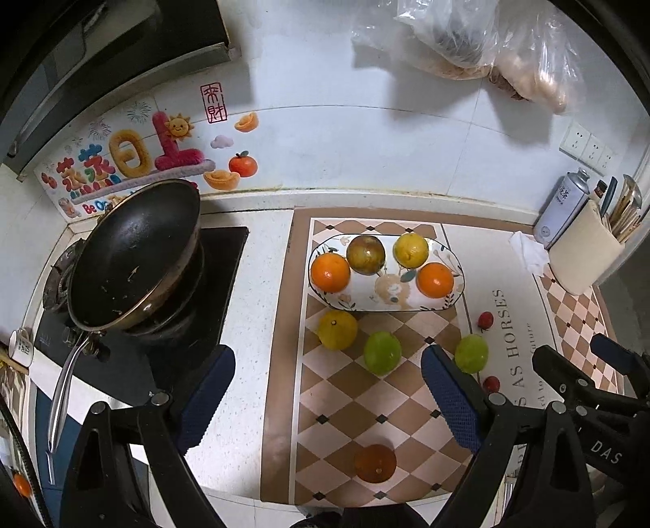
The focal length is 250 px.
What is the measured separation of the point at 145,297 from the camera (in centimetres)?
24.6

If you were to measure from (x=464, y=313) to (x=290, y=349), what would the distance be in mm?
301

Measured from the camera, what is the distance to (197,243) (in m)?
0.333

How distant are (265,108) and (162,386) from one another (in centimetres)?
50.1

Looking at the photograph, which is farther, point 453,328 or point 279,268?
point 279,268

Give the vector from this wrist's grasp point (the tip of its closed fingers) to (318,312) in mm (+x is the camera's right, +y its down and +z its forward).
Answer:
(-15, 25, 266)

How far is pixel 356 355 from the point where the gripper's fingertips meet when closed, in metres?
0.245

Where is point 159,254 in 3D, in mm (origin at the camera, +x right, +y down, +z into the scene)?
(-319, -40, 393)

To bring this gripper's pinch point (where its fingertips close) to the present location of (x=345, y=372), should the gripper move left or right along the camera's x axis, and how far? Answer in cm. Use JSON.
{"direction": "right", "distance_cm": 2.6}

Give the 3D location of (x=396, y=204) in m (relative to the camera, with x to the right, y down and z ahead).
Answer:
(0.150, -0.155, 0.517)

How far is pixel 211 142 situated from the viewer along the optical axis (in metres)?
0.400

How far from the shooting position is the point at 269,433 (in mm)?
290

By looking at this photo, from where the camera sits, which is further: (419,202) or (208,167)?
(419,202)

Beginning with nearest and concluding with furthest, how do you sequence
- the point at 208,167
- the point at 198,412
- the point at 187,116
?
1. the point at 198,412
2. the point at 187,116
3. the point at 208,167

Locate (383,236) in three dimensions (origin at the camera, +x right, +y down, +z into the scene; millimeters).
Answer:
(103, -72, 449)

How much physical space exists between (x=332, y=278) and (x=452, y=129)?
1.169 ft

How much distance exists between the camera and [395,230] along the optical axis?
49.5 cm

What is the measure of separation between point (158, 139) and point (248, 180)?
9.00 inches

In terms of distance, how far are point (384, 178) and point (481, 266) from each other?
27.1cm

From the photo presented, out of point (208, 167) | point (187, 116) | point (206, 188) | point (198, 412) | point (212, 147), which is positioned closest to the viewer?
point (198, 412)

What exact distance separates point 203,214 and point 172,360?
1.165 feet

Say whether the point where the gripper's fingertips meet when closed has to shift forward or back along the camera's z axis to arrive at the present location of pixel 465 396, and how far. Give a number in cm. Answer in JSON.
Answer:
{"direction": "back", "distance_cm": 6.1}

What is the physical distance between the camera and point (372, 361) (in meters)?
0.316

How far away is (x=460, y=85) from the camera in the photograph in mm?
285

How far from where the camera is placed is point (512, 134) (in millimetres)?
337

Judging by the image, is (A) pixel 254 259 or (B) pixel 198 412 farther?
(A) pixel 254 259

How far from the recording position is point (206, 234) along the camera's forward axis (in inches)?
19.39
